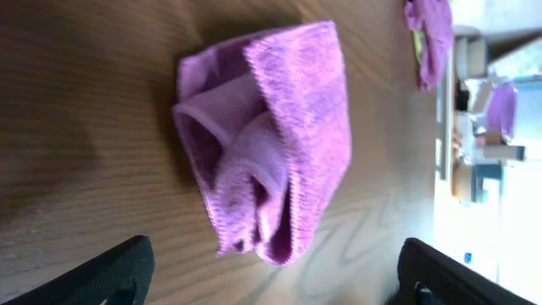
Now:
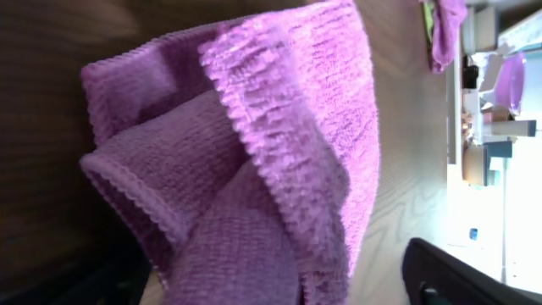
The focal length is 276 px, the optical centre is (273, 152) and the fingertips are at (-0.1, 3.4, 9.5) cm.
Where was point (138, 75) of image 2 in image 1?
[205, 66]
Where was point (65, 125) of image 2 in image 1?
[162, 94]
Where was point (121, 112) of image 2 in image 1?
[195, 84]
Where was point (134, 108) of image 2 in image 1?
[202, 83]
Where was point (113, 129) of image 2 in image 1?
[191, 93]
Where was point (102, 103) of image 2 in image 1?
[187, 79]
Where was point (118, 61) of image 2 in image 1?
[196, 57]
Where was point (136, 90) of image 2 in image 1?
[204, 73]
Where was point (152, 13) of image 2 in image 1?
[208, 32]
